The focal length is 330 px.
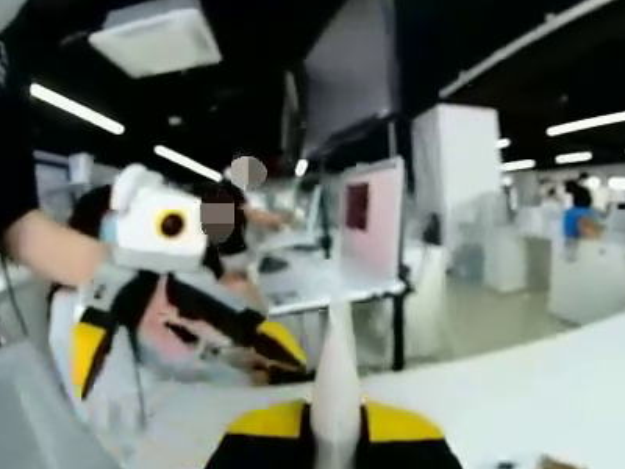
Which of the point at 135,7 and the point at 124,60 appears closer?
the point at 135,7

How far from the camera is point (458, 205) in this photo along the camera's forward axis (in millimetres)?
4014

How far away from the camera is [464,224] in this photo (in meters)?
4.000

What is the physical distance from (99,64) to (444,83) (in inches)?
166.87

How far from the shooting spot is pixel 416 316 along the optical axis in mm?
2112

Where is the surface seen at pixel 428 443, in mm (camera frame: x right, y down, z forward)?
(31, 56, 73)

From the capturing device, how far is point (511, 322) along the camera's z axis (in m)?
2.487

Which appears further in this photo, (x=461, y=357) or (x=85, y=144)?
(x=85, y=144)

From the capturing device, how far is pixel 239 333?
24.8cm

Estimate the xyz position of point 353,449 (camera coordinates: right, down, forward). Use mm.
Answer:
(11, 60, 78)

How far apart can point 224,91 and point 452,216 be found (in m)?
3.331

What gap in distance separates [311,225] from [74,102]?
3.916m

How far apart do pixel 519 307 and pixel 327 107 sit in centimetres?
309.3

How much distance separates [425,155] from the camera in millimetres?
4378

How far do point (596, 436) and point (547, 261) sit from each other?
11.579ft

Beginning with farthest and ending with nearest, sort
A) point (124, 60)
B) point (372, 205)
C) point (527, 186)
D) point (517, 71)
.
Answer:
point (527, 186), point (517, 71), point (124, 60), point (372, 205)

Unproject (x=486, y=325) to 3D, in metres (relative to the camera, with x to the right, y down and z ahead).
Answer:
(1.500, 0.786, 2.511)

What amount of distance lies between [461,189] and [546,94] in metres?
1.959

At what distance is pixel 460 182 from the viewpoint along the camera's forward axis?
403.7 centimetres

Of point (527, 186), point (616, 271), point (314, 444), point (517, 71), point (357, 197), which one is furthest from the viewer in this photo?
point (527, 186)

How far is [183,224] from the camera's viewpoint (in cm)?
24.7

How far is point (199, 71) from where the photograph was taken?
3.280 m

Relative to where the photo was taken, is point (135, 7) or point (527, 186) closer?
point (135, 7)
